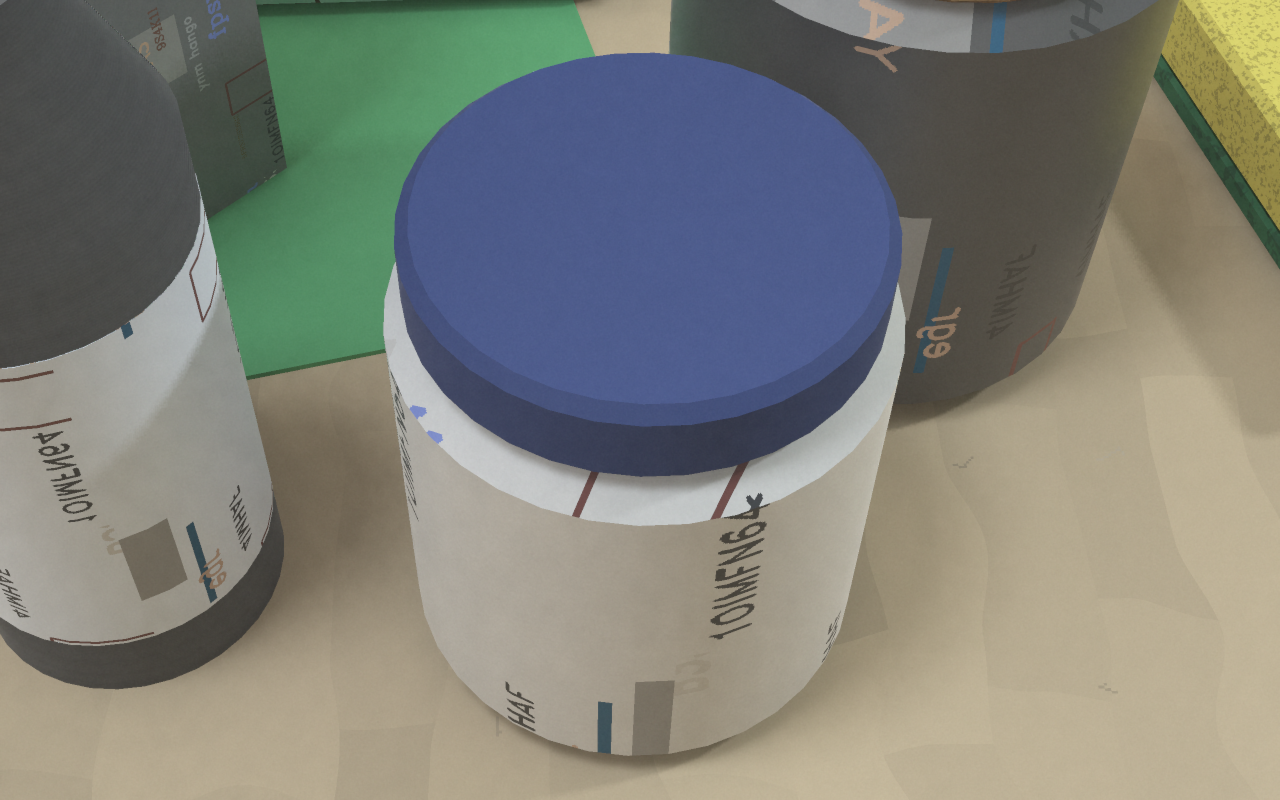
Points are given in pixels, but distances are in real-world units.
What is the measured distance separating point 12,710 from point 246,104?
0.129 m

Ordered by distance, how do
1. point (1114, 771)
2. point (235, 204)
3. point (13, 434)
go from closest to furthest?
point (13, 434)
point (1114, 771)
point (235, 204)

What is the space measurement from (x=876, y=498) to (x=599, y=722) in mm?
77

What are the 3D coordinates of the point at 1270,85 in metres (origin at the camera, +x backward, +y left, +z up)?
(-0.361, -0.131, 0.065)

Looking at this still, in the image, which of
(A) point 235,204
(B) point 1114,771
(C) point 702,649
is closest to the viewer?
(C) point 702,649

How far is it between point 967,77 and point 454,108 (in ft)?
0.497

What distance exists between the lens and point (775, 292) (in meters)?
0.232

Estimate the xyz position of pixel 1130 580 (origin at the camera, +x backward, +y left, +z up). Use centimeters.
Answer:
(-31.7, -8.9, -3.3)

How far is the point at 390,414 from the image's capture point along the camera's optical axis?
33.5cm

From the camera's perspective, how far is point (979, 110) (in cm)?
27.2

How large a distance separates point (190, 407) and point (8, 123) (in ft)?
0.192

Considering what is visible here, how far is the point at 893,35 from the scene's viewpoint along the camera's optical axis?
263mm

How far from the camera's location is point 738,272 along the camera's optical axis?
0.767ft

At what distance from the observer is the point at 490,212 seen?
0.239m

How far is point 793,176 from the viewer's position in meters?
0.245

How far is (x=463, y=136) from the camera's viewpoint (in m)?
0.248

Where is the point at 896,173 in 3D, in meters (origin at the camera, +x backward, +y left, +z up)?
(-0.283, -0.042, 0.037)

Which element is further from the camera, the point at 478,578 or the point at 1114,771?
the point at 1114,771

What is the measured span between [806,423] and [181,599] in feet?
0.374

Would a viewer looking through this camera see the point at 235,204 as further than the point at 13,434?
Yes

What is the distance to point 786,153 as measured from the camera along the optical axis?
248 millimetres

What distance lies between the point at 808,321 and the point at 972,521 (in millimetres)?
108
